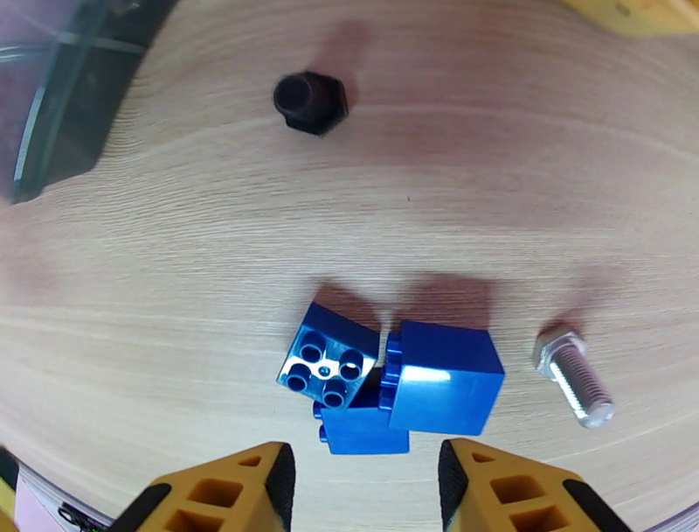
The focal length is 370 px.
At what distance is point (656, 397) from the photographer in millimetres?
157

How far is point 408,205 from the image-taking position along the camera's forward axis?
13.4cm

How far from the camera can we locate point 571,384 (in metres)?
0.12

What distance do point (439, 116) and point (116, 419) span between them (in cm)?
26.8

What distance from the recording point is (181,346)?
16.7 centimetres

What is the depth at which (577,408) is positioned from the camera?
0.11 metres

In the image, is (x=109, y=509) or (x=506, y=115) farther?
(x=109, y=509)

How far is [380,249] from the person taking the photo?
14.1 cm

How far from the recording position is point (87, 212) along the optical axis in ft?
0.48

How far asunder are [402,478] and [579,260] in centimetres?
14.9

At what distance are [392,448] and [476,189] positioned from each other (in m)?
0.12

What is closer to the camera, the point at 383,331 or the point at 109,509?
the point at 383,331

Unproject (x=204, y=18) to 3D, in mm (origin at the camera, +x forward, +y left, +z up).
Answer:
(111, 65, 106)

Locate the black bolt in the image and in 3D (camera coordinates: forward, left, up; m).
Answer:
(309,101), at (0.094, 0.014, 0.048)

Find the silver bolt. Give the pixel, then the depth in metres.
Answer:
(573, 381), 0.121 metres

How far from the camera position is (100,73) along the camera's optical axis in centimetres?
9.2

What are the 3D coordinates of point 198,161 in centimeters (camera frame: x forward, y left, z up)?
(13.4, 6.6, 4.6)

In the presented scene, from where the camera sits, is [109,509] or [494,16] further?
[109,509]

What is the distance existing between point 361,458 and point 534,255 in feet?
0.44
